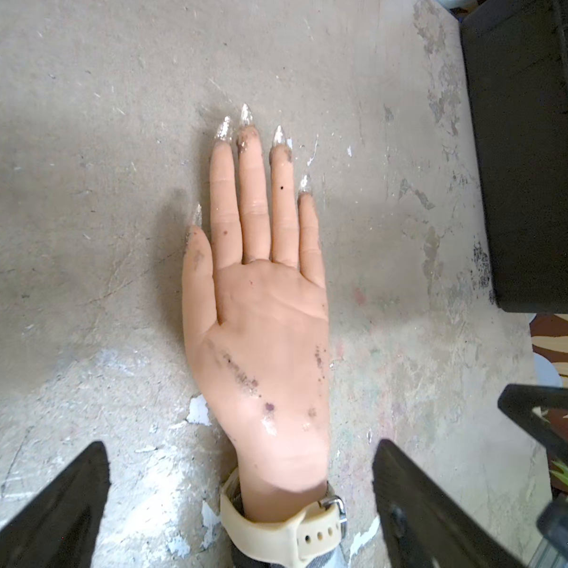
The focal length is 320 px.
**how far is the watch off the gripper centerline, left or right, in metres?**
right: 0.020

**If we only count the gripper's forward direction, how far is the watch from the fingertips, in metres?**
0.016

**Self-check: in my camera frame, up or down to aim at the watch?**
down

